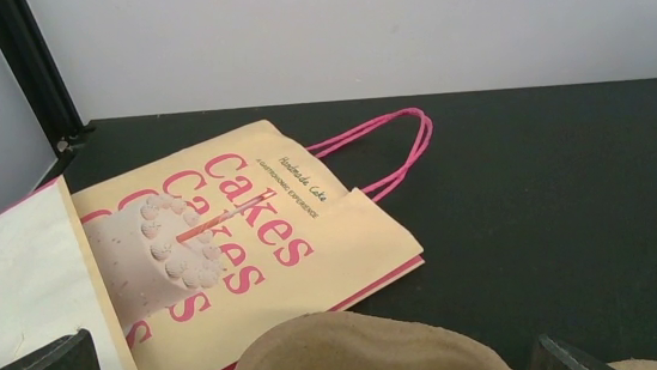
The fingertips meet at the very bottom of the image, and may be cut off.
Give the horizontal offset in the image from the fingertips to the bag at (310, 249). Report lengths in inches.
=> 0.1 left
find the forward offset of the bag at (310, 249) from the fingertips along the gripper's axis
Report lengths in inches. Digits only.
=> 6.9
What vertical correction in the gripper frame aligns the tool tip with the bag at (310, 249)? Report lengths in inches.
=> 3.1 down
